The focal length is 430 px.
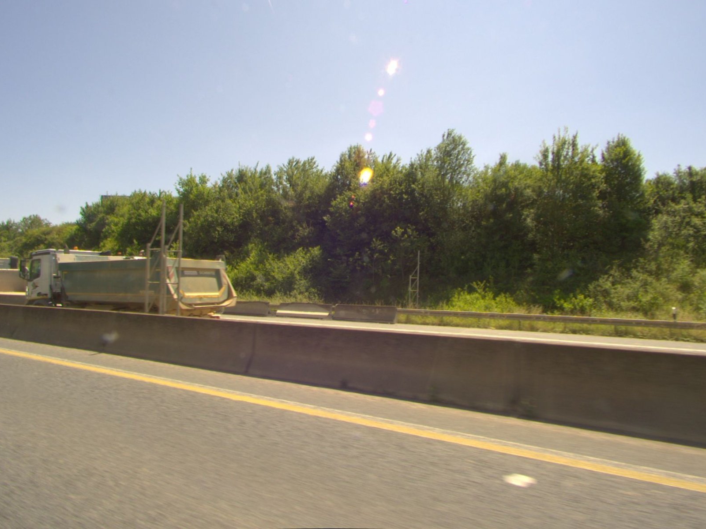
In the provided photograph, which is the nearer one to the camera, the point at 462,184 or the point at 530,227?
the point at 530,227

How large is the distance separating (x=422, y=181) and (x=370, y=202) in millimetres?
4290

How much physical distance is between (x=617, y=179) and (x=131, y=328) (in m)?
32.3

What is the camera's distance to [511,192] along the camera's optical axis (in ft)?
103

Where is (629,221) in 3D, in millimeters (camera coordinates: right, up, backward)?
(17489, 2599, -28588)

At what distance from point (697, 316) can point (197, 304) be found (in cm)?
2342

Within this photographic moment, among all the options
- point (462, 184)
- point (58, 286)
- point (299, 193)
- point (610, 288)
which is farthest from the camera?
point (299, 193)

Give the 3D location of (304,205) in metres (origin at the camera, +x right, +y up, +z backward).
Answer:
(-4.68, 5.49, -41.47)

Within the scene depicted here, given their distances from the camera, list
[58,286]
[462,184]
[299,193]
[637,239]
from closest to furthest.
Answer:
1. [58,286]
2. [637,239]
3. [462,184]
4. [299,193]

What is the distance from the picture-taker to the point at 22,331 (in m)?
10.5

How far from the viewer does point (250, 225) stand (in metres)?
43.7

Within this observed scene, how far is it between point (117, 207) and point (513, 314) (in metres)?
56.6

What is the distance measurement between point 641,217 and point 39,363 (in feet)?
111

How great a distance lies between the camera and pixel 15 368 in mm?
6836

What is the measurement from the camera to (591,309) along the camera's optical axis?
23.0 meters

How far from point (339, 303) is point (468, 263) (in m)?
9.72

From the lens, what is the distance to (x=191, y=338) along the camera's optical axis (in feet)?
25.2

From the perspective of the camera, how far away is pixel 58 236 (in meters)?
67.7

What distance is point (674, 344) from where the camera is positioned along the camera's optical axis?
700 inches

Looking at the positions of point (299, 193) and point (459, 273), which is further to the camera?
point (299, 193)

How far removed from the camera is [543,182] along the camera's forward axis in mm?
30130

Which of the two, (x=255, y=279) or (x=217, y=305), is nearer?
(x=217, y=305)

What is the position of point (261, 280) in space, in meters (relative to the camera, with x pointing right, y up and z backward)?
(-7.58, -1.28, -35.28)
